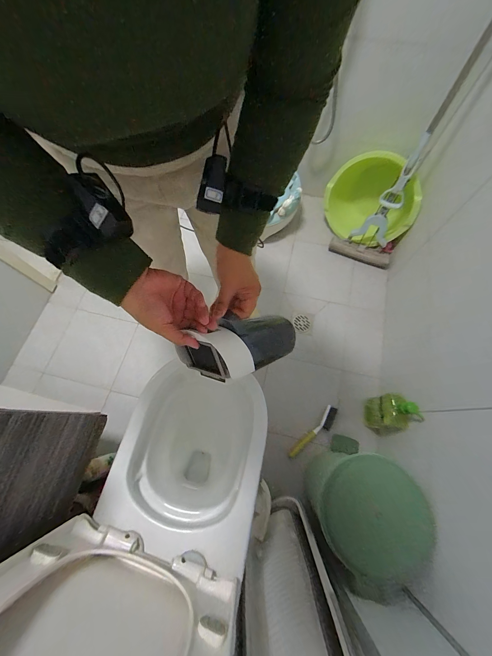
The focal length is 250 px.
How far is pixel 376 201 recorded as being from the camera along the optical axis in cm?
105.7

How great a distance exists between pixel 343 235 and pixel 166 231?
2.942 feet

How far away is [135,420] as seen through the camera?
25.33 inches

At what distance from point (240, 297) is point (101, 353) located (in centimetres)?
93.2

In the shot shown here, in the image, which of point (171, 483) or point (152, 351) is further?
point (152, 351)

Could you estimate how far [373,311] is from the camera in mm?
1123

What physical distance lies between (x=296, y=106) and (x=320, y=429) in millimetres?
942

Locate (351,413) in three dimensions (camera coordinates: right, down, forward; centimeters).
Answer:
(40.0, 32.5, 96.1)

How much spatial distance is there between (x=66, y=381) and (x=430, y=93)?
162.4 centimetres

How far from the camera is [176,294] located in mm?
361

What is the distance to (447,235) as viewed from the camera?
803mm

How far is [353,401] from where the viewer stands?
98.2 cm

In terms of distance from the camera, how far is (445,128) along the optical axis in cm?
94.5

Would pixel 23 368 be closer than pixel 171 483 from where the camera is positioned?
No

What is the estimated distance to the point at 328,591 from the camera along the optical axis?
528 mm

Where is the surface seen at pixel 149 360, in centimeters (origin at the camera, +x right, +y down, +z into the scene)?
(-40.8, 13.9, 107.1)

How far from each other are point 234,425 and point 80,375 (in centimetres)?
75.6

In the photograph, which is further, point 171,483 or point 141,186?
point 171,483

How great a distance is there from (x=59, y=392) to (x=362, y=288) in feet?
4.54

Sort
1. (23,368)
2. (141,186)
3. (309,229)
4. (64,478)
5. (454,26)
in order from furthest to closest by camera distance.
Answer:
(309,229), (23,368), (454,26), (64,478), (141,186)

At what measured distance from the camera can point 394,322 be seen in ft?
3.41

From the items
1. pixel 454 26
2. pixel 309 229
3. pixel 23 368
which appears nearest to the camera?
pixel 454 26

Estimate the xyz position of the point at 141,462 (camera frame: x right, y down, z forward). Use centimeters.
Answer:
(-27.3, 35.1, 66.1)
